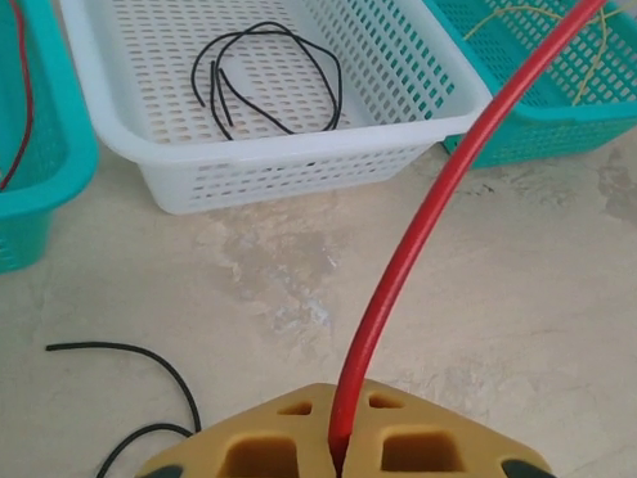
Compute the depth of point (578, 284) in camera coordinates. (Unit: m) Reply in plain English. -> The range from the camera to point (578, 284) is 0.419 m.
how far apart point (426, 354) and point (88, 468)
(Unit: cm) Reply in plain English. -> In the real scene, point (426, 354) and point (88, 468) are separated by 21.3 cm, point to point.
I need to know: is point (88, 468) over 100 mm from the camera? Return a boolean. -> True
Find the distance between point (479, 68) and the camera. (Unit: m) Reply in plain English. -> The distance between the lens and point (479, 68) is 0.368 m.
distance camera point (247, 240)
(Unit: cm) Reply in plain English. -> Point (247, 240) appears at a camera distance of 35.8 cm.
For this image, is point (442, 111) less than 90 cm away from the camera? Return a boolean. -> True
